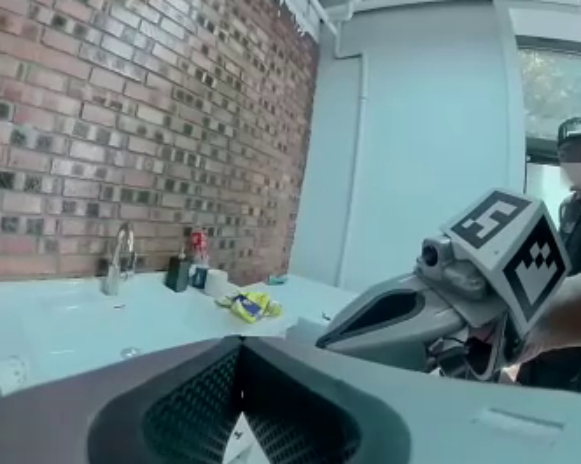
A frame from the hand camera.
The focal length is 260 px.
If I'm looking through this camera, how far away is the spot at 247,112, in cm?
128.5 cm
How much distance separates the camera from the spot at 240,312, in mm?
872 mm
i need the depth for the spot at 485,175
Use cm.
145.1 cm
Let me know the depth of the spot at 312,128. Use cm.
194.0 cm
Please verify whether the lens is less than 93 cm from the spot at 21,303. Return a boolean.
true
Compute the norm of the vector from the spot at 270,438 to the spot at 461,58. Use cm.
216.3 cm
